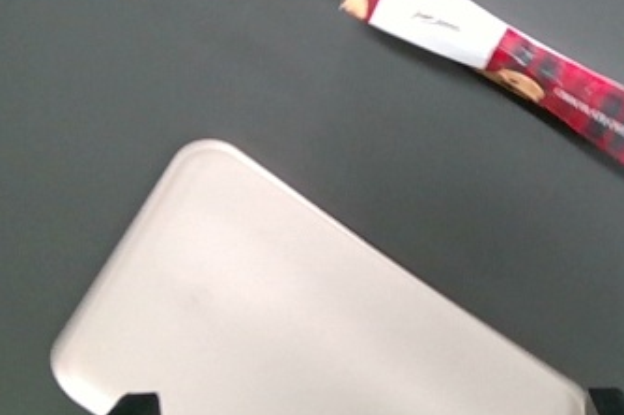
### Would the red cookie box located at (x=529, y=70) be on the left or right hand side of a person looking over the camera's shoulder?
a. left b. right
b. right

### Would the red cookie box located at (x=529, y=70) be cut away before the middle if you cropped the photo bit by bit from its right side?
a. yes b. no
a. yes

